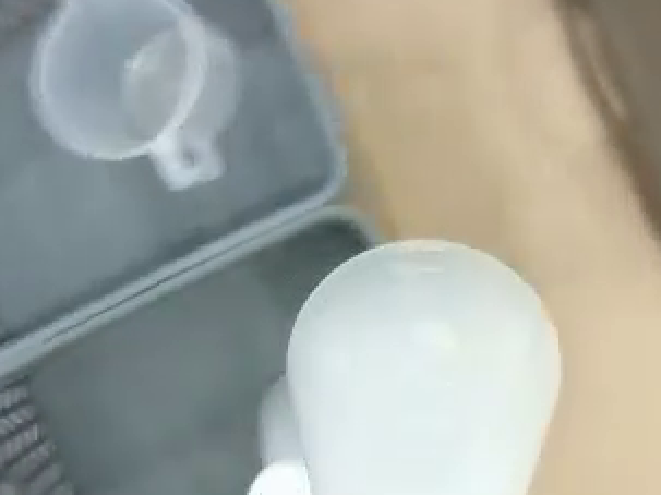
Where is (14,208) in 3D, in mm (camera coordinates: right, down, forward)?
(-229, -34, 548)

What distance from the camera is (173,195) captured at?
1.752ft

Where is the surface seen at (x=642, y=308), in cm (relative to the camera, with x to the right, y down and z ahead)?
(21.1, 3.7, 50.8)

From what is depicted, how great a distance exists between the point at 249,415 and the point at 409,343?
1.227 feet

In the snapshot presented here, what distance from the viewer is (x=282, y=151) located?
52.2cm

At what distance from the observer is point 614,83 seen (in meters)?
0.492

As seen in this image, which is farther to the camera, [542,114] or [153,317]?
[153,317]

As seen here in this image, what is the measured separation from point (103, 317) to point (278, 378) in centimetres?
15.7

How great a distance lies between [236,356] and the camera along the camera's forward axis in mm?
540

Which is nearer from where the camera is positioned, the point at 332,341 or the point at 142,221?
the point at 332,341

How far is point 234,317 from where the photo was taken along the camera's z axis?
53.7 centimetres

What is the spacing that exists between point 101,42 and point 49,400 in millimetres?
268

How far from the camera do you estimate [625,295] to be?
0.509 meters

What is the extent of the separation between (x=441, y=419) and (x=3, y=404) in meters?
0.447

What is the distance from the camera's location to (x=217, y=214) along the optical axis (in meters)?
0.532

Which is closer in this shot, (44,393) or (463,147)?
(463,147)

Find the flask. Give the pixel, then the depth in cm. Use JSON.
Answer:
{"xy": [419, 397], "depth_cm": 17.3}

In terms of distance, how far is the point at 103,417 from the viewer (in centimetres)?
55.7
